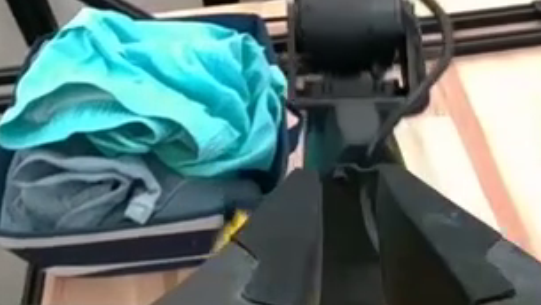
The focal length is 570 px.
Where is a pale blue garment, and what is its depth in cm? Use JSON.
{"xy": [160, 86], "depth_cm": 54.4}
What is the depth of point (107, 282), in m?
0.616
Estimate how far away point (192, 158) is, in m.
0.541
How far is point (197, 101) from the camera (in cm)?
55.9
